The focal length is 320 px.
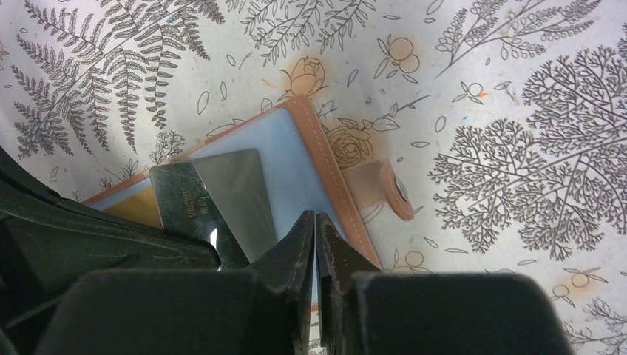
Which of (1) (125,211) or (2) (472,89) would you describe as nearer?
(2) (472,89)

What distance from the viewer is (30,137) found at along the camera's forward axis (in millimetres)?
191

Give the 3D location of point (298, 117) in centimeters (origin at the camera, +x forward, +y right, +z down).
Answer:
(15.2, -0.9, -3.0)

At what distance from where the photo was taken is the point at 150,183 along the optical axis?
6.87 inches

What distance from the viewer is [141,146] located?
6.95 inches

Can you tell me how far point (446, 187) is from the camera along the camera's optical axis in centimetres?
14.7

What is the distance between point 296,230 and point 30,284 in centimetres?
11.7

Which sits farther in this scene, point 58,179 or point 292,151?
point 58,179

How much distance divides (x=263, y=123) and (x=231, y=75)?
31mm

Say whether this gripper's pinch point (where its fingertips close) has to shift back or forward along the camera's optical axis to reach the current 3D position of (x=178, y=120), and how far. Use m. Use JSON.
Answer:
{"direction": "forward", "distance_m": 0.020}

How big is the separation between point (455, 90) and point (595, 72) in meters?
0.054

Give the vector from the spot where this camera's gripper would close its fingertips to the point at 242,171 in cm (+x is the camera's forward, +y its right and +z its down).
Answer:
(0.9, -3.6, -2.3)

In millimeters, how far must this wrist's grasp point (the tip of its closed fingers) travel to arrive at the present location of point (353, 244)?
25

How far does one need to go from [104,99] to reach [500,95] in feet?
0.660

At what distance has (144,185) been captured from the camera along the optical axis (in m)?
0.173

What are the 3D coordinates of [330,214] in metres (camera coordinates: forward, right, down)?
(0.155, 0.007, 0.016)

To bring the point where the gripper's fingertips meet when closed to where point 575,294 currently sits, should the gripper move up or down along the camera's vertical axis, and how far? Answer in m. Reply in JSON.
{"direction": "down", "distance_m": 0.033}

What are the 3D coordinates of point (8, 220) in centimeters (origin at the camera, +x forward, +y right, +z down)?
(12.4, -12.1, 1.5)

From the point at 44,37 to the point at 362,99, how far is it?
0.596 feet

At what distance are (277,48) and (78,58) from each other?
0.382 ft

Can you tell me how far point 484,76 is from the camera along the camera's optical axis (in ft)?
0.447

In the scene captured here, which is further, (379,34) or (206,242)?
(206,242)

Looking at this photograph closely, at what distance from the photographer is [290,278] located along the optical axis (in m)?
0.077

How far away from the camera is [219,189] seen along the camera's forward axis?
160mm

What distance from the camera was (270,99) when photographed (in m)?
0.157
